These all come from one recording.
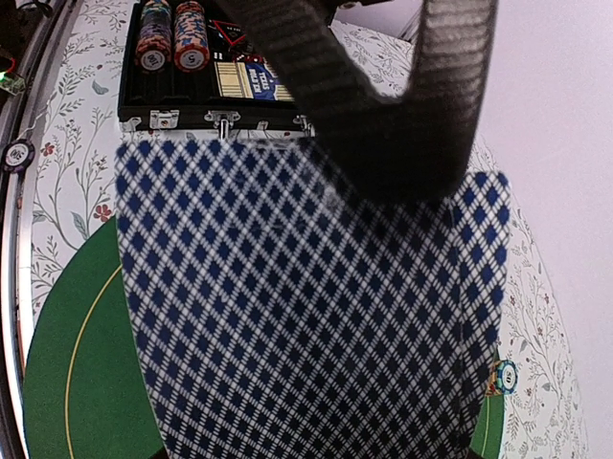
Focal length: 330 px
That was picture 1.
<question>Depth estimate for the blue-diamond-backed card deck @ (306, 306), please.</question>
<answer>5.2 cm.</answer>
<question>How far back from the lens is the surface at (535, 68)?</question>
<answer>44.7 cm.</answer>
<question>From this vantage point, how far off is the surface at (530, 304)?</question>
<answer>42.0 cm.</answer>
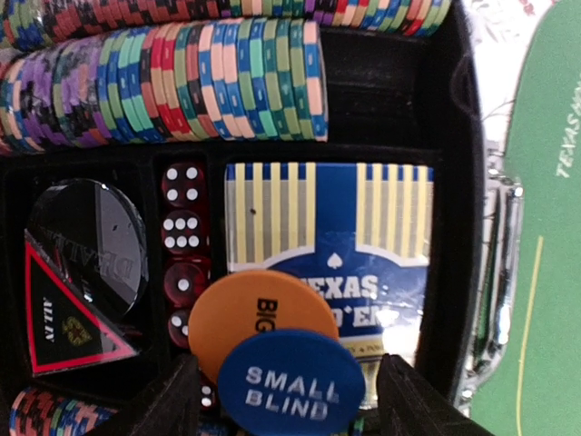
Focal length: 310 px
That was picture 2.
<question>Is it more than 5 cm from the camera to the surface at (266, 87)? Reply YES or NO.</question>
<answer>YES.</answer>
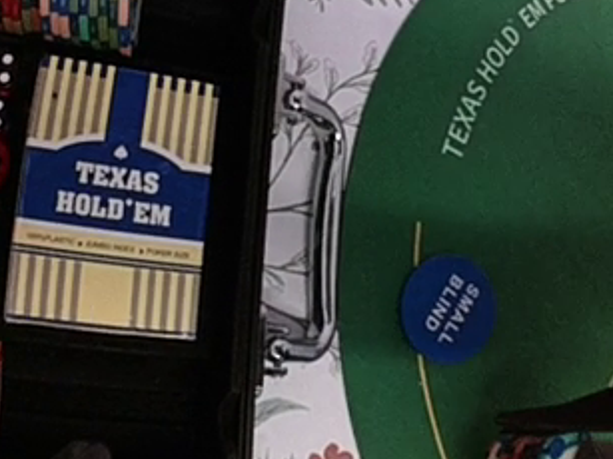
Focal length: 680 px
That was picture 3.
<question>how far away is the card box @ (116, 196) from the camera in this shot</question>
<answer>22.3 cm.</answer>
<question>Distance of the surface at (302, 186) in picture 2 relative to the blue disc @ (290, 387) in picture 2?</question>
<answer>6.2 cm.</answer>
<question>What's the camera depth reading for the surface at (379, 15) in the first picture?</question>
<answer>61.1 cm.</answer>
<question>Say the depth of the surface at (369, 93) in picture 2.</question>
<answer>11.4 cm.</answer>
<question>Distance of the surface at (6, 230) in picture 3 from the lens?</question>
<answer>21.7 cm.</answer>
